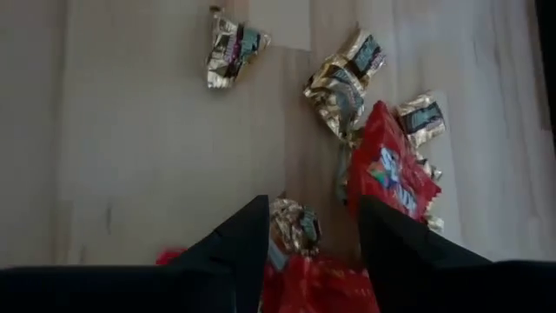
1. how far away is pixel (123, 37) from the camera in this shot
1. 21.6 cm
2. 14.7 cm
2
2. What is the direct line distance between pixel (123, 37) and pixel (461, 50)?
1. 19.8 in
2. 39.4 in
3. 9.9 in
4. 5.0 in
3
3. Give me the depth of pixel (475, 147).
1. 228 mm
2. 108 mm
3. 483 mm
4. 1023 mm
1
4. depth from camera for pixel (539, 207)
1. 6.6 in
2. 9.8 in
2
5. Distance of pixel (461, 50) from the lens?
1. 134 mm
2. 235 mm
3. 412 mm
2
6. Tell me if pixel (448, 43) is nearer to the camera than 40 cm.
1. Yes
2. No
1
